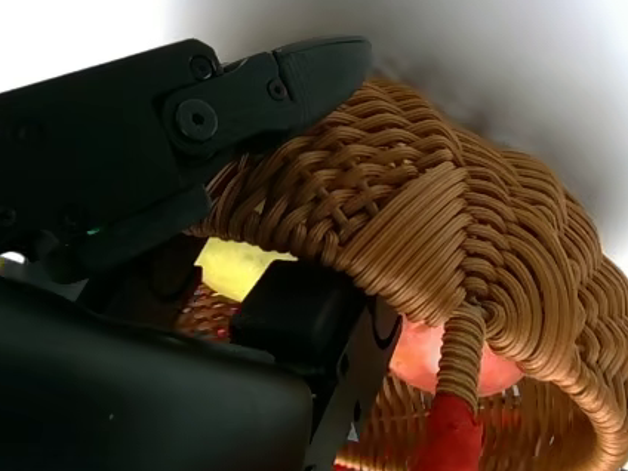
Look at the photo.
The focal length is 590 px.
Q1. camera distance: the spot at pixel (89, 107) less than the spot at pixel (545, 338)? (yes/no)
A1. Yes

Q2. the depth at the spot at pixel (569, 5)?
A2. 6.6 inches

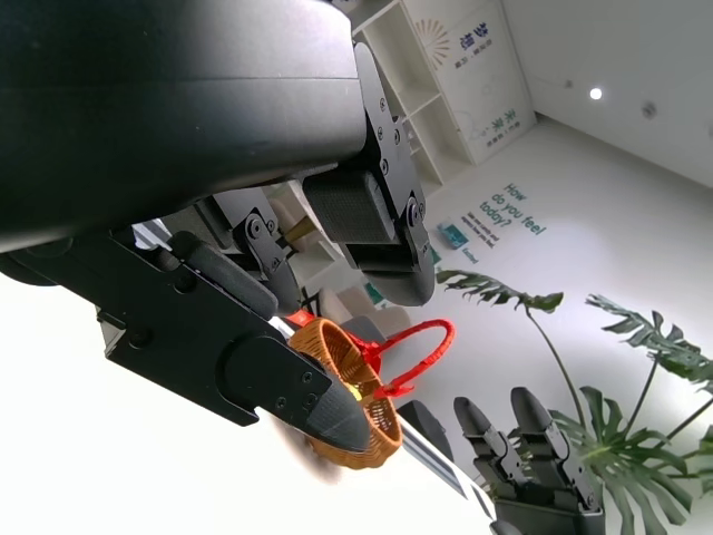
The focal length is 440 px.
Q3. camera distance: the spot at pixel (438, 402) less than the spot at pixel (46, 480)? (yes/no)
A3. No

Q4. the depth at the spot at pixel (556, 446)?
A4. 13.4 inches

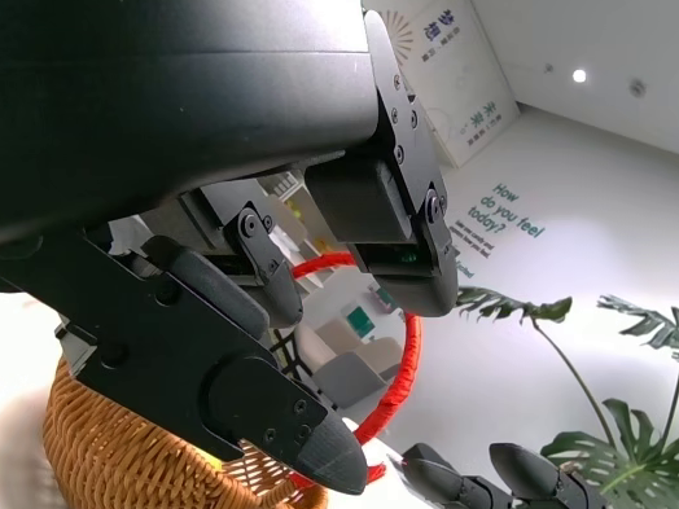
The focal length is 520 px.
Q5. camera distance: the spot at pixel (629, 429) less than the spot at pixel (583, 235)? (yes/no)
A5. Yes

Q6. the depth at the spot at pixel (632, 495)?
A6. 58.8 inches

